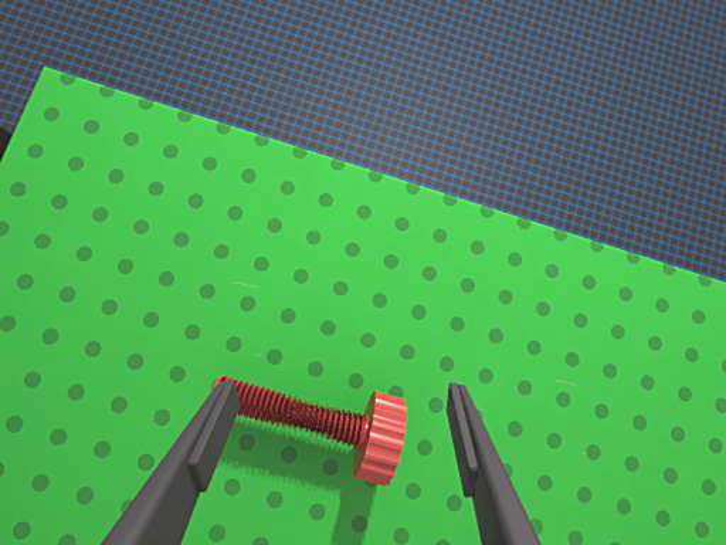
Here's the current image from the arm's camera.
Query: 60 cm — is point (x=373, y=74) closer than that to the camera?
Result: no
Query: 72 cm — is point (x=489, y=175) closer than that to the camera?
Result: no
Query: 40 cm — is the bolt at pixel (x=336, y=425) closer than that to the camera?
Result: yes
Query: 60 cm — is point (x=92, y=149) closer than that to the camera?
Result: yes
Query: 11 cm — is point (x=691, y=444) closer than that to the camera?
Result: no
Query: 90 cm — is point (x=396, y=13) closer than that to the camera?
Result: no
